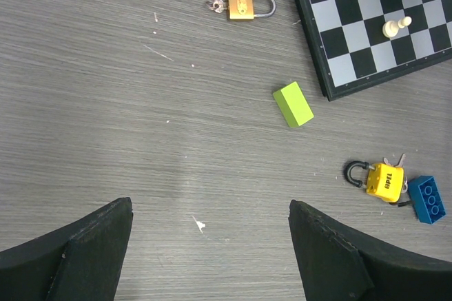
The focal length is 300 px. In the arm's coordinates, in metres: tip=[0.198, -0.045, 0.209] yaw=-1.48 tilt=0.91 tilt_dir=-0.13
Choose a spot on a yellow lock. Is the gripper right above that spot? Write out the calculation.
Yellow lock: pixel (384, 186)
Spot straight below the gripper: (163, 182)
Gap right in the picture ~ 0.288 m
Gap up in the picture ~ -0.008 m
Picture right, in the arm's axes = (cos(yaw), sin(yaw)) = (cos(-1.48), sin(-1.48)) = (0.091, -0.996)
Picture up, in the arm's axes = (-sin(yaw), cos(yaw)) = (0.996, 0.091)
Move = gap right * picture right + gap up * picture up = 0.288 * (0.091, -0.996) + (-0.008) * (0.996, 0.091) = (0.018, -0.288) m
New position = tip + move = (0.198, -0.045) + (0.018, -0.288) = (0.216, -0.333) m
Length of the move = sqrt(0.018**2 + (-0.288)**2) = 0.289 m
Lined up (within 0.02 m)? 0.289 >= 0.02, so no
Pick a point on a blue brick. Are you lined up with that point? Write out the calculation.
Blue brick: pixel (422, 189)
Spot straight below the gripper: (163, 182)
Gap right in the picture ~ 0.366 m
Gap up in the picture ~ -0.014 m
Picture right, in the arm's axes = (cos(yaw), sin(yaw)) = (cos(-1.48), sin(-1.48)) = (0.091, -0.996)
Picture up, in the arm's axes = (-sin(yaw), cos(yaw)) = (0.996, 0.091)
Move = gap right * picture right + gap up * picture up = 0.366 * (0.091, -0.996) + (-0.014) * (0.996, 0.091) = (0.019, -0.366) m
New position = tip + move = (0.198, -0.045) + (0.019, -0.366) = (0.217, -0.411) m
Length of the move = sqrt(0.019**2 + (-0.366)**2) = 0.366 m
Lined up (within 0.02 m)? 0.366 >= 0.02, so no
